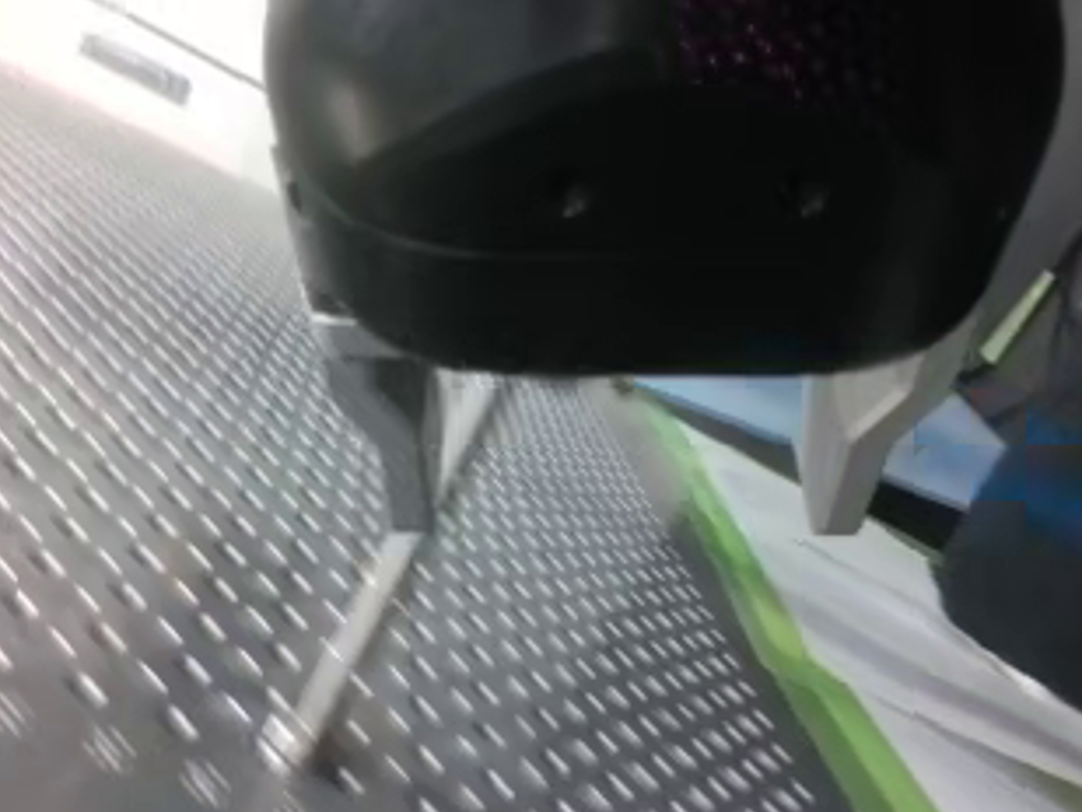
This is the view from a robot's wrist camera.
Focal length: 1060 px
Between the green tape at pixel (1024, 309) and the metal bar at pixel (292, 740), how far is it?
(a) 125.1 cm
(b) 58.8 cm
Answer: a
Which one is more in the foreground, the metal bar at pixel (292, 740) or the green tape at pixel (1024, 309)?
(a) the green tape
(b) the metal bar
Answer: b
